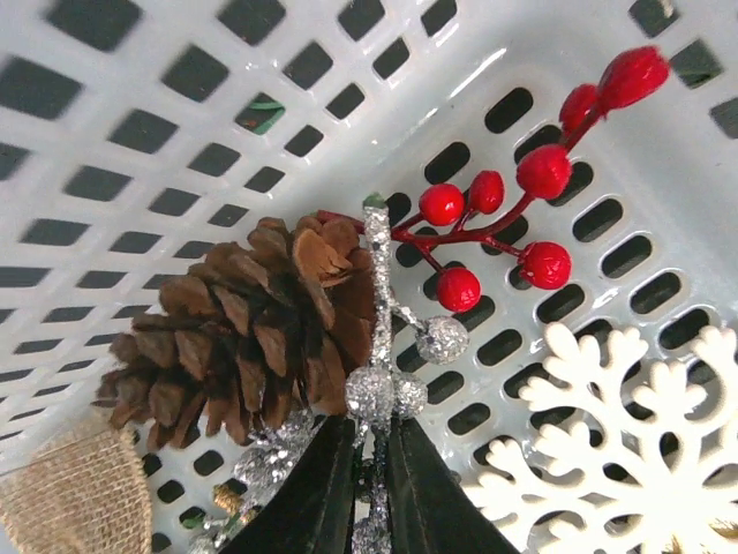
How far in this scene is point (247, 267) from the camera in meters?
0.076

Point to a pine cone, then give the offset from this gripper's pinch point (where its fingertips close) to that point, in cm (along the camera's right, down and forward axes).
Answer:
[248,336], offset (-2.1, -2.4, -2.1)

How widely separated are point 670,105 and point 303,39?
0.062 metres

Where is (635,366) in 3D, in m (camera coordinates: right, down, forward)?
(0.056, 0.018, 0.095)

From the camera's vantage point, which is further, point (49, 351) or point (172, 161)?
point (49, 351)

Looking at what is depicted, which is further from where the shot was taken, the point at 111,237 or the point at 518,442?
the point at 518,442

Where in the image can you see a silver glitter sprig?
(377, 276)

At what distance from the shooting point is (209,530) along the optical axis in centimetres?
12.0

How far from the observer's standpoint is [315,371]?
75 mm

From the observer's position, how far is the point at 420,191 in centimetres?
9.6

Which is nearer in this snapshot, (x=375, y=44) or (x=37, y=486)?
(x=375, y=44)

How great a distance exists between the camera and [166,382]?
7.3 cm

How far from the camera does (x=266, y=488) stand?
0.347ft

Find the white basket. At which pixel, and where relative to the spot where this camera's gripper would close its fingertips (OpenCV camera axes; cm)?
[150,127], offset (-2.9, -5.3, -3.8)

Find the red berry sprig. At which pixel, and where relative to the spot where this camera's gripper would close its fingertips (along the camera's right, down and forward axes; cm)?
(543, 172), offset (2.6, -4.9, -2.8)

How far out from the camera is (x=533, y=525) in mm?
102

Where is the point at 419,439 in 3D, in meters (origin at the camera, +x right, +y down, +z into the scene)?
(0.008, 0.027, 0.077)

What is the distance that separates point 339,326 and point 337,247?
1.4 cm

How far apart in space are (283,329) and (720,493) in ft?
0.310

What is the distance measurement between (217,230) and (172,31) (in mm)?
44

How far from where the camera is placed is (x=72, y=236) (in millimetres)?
66
